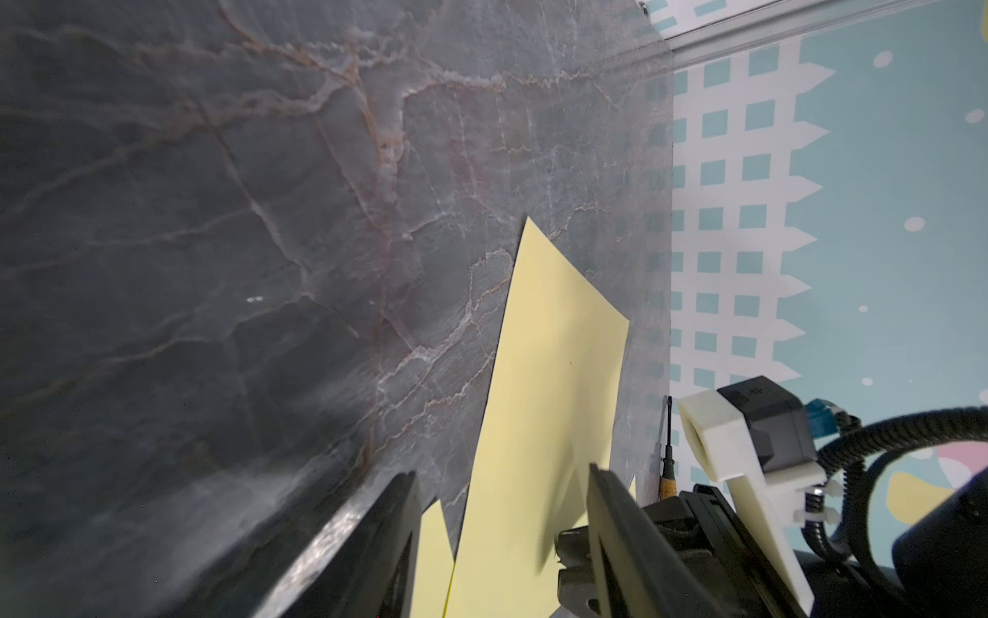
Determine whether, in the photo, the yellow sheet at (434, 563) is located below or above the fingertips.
In the photo, the yellow sheet at (434, 563) is below the fingertips.
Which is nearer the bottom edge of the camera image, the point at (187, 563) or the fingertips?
The point at (187, 563) is nearer the bottom of the camera image than the fingertips.
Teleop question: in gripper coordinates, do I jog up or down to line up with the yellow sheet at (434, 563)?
To aim directly at the yellow sheet at (434, 563), the end effector must shift, in its own frame, down.
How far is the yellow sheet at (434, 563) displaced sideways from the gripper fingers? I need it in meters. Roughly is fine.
Compared with the fingertips, the yellow sheet at (434, 563) sits off to the side by 0.02 meters to the left.
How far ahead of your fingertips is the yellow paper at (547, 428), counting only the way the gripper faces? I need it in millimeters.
Ignoring sideways offset, the yellow paper at (547, 428) is ahead of the fingertips along the gripper's pointing direction by 77 millimeters.
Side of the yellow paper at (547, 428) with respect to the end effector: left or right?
The yellow paper at (547, 428) lies to the gripper's right.
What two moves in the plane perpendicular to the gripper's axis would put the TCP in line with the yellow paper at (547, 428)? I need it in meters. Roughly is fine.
The sideways and vertical offset from the gripper's axis to the yellow paper at (547, 428) is 0.03 meters to the right and 0.06 meters down.
